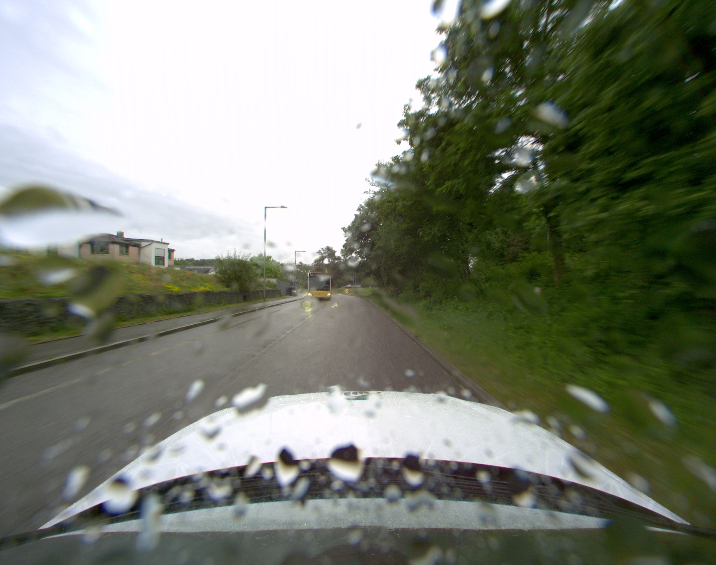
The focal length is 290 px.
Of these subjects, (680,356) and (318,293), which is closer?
(680,356)

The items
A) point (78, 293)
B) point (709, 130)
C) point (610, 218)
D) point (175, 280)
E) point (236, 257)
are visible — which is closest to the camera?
point (709, 130)

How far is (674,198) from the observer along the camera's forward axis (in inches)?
121

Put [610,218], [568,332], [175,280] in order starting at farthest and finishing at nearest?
[175,280], [568,332], [610,218]

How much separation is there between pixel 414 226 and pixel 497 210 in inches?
242

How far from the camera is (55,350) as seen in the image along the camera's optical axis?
20.8 ft

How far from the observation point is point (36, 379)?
15.5ft

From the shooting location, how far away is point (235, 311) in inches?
610

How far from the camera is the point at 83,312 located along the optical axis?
870 centimetres

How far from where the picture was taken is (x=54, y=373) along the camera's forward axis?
5.08 metres

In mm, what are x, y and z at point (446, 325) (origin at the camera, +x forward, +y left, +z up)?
(8841, -2678, -1301)

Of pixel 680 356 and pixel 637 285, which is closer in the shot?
pixel 680 356

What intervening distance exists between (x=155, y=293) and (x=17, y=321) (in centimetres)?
535

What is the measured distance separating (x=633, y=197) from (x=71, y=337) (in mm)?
12125

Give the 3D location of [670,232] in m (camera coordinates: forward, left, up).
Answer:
(3.20, -3.40, 0.53)

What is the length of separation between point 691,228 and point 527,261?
30.2ft

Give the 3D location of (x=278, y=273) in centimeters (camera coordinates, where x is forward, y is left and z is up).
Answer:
(4922, 1360, 155)

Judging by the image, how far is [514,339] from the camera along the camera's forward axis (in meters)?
5.96

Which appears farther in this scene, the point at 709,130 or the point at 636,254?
the point at 636,254

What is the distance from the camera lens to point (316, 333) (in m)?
9.01

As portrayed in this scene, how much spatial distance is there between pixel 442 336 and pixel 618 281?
385 cm

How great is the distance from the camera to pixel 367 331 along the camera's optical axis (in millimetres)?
9193

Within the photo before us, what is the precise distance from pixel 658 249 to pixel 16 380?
31.4 ft
